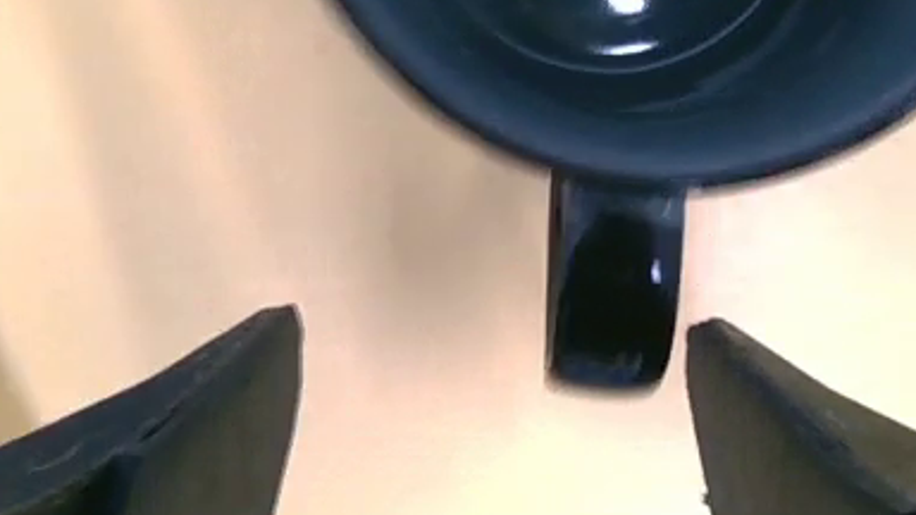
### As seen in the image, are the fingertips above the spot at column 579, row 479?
yep

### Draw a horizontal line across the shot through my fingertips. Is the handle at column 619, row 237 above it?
yep

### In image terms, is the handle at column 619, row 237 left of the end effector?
nope

